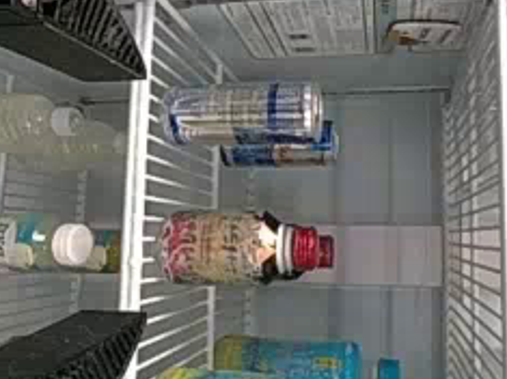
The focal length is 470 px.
Query: What is the longest dimension of the can near (240, 113)? Answer in a sentence.
Result: The longest visible dimension of the can near (240, 113) is 5.3 inches.
Query: Give the depth of the can near (240, 113) relative to the camera. Answer in a sentence.
Result: The range from the camera to the can near (240, 113) is 15.1 inches.
Query: The can near (240, 113) width? Answer in a sentence.
Result: From the image, the width of the can near (240, 113) is estimated at 1.9 inches.
